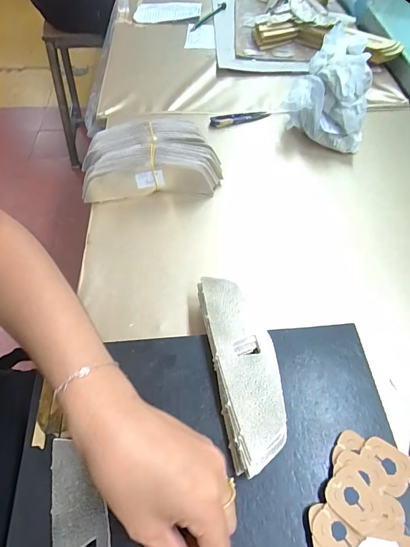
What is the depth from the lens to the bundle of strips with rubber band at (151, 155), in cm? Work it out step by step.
Edge pixels: (81, 167), (218, 158)
Physical size across the view ≈ 18.8 cm
Size in pixels = √((218 - 81)² + (167 - 158)²) = 137 px
Focal length ≈ 350 px
Depth = focal length · physical size / size in pixels = 350 · 18.8 / 137 = 48.0 cm
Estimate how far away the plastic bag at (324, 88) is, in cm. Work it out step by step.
Edge pixels: (362, 35), (320, 145)
Physical size across the view ≈ 18.2 cm
Size in pixels = √((362 - 320)² + (145 - 35)²) = 118 px
Depth = focal length · physical size / size in pixels = 350 · 18.2 / 118 = 54.0 cm
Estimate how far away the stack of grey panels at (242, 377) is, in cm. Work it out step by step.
Edge pixels: (217, 278), (256, 475)
Physical size across the view ≈ 18.1 cm
Size in pixels = √((256 - 217)² + (475 - 278)²) = 201 px
Depth = focal length · physical size / size in pixels = 350 · 18.1 / 201 = 31.5 cm
